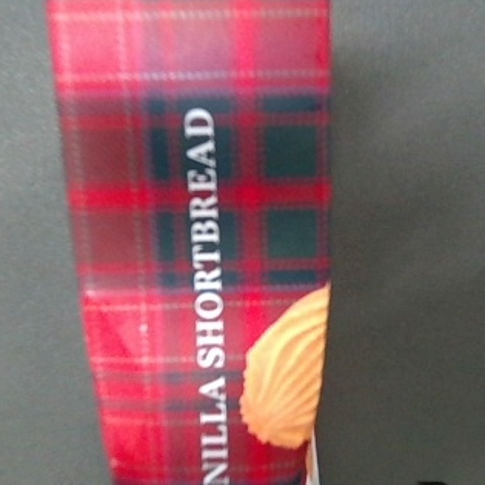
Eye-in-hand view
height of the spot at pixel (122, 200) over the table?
0.097 m.
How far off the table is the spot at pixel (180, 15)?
0.097 m.
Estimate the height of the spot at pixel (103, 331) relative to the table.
0.098 m.
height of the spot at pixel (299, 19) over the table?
0.097 m.
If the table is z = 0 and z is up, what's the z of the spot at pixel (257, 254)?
0.096 m.
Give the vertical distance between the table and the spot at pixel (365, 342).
0.000 m.
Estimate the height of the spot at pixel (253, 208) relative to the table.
0.096 m.
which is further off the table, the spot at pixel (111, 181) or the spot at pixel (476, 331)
The spot at pixel (111, 181).
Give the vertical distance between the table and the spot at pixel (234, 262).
0.097 m.
